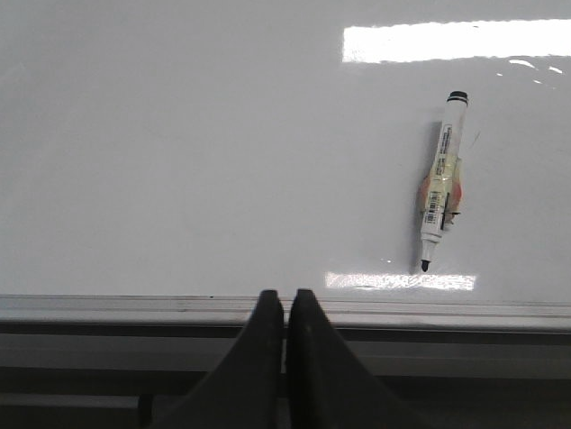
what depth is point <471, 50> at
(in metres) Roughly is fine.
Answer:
0.37 metres.
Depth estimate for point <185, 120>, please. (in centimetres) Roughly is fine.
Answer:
36 centimetres.
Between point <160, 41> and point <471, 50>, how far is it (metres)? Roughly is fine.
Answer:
0.26 metres.
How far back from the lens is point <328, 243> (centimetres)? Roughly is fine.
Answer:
34 centimetres.
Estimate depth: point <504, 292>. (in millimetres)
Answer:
329 millimetres.
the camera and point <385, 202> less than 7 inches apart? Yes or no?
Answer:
No.
